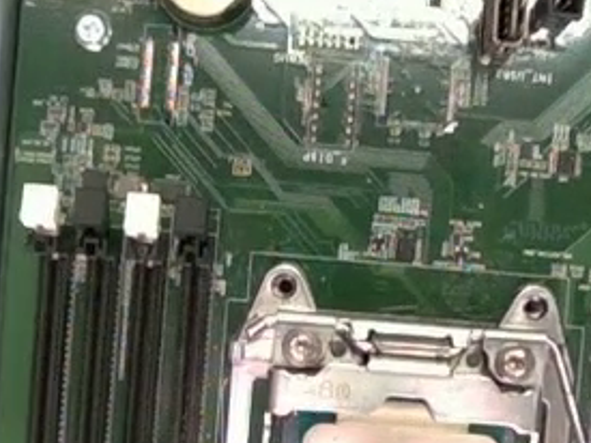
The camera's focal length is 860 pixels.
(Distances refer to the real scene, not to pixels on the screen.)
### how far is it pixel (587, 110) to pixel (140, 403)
4.7 inches

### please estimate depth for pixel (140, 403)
7.3 inches

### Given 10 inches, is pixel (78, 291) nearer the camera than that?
yes

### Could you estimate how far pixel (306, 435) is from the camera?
7.0 inches

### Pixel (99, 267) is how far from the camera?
7.2 inches

